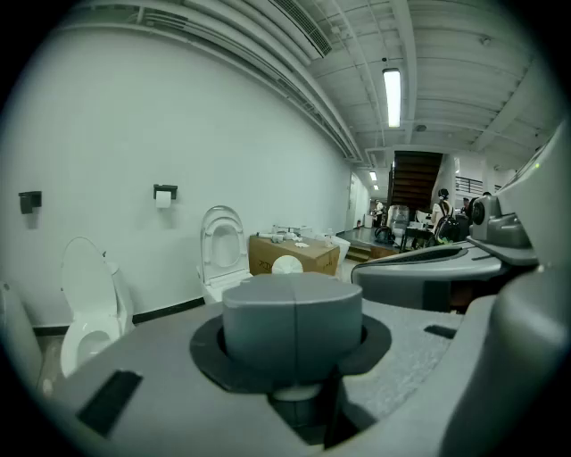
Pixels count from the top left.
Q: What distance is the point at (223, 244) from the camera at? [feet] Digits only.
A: 3.3
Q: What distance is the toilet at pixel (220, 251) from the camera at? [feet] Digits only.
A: 3.2
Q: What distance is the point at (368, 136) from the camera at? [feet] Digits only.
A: 8.0
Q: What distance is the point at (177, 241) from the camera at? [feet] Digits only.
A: 3.0
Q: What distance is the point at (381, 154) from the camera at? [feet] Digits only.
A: 9.5
